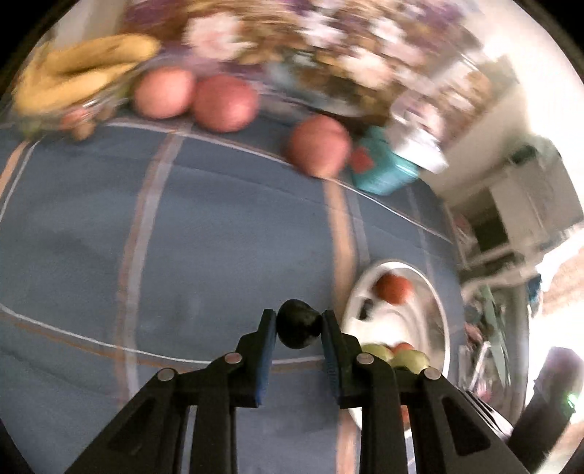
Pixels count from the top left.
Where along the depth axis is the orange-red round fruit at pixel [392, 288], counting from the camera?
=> 252 mm
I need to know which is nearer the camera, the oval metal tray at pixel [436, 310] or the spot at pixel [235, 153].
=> the spot at pixel [235, 153]
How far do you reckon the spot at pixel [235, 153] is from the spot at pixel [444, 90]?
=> 335 mm
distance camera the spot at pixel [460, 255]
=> 502 mm
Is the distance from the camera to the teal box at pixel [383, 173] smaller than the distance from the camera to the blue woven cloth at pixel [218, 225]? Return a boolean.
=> false
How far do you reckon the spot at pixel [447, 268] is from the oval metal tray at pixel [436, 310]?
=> 186 mm
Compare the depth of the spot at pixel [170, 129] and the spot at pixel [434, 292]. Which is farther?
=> the spot at pixel [434, 292]
